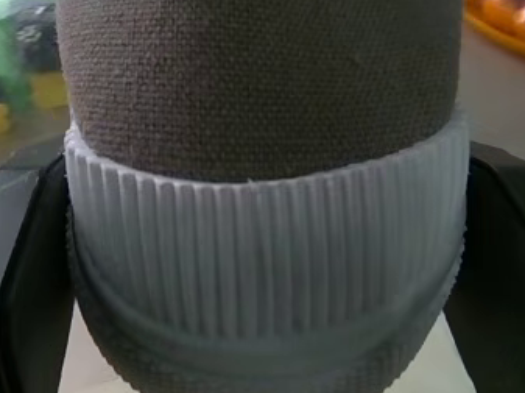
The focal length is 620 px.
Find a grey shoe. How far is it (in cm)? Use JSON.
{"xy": [259, 10], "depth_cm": 6.4}
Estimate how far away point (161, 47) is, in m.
0.07
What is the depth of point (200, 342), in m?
0.07
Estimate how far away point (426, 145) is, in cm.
6.8
